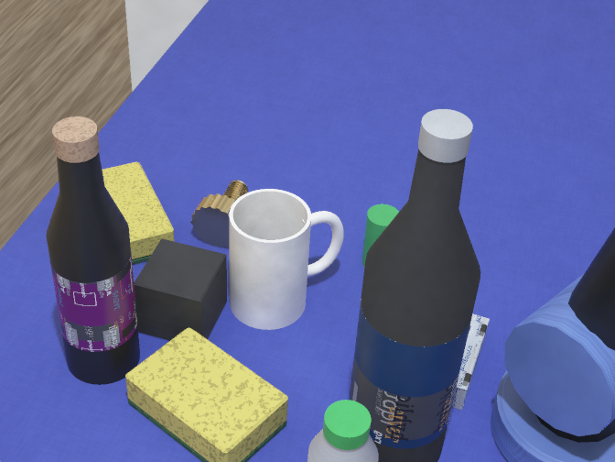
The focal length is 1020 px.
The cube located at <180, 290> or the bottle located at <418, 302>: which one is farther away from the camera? the cube
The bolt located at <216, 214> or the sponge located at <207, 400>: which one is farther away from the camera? the bolt
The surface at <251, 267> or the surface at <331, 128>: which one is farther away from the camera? the surface at <331, 128>
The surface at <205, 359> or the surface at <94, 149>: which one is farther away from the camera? the surface at <205, 359>
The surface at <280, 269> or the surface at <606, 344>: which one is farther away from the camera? the surface at <280, 269>
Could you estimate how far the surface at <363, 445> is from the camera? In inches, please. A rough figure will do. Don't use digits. twenty-six inches
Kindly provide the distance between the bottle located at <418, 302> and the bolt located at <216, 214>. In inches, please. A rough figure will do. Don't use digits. thirteen inches
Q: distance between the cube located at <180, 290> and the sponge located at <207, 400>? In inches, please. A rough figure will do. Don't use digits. four inches
